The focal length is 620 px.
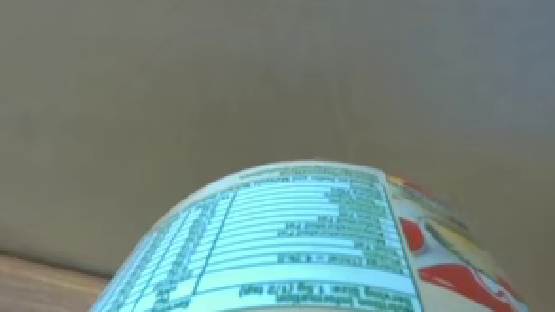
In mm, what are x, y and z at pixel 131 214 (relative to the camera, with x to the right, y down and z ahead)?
(-70, 29, 301)

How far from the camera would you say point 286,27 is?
182 mm

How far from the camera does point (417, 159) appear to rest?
19.8 cm

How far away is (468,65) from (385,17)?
2.6 cm

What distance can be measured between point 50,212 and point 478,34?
25.9 centimetres

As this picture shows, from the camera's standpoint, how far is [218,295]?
7.4cm

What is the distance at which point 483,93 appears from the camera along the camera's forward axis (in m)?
0.169

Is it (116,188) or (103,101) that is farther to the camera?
(116,188)

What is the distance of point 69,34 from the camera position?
225 millimetres

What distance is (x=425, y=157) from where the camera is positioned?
0.640 feet

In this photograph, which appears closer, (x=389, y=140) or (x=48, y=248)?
(x=389, y=140)

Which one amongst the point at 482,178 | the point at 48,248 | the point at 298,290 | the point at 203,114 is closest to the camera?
the point at 298,290

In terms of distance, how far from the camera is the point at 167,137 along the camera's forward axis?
24.4cm

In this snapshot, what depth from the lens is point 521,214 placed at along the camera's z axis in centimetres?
19.5

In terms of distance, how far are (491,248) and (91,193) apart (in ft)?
0.622

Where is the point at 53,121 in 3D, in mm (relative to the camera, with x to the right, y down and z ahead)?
(-96, -14, 271)

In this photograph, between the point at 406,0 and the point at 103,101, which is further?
the point at 103,101

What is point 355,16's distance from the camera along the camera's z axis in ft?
0.555

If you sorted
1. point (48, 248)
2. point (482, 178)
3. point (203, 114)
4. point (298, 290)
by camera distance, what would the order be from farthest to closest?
point (48, 248) > point (203, 114) > point (482, 178) > point (298, 290)

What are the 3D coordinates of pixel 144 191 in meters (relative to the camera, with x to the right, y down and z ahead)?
(-0.060, 0.017, 0.282)

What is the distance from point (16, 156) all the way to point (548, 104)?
0.248 metres

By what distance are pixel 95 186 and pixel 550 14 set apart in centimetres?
21.9
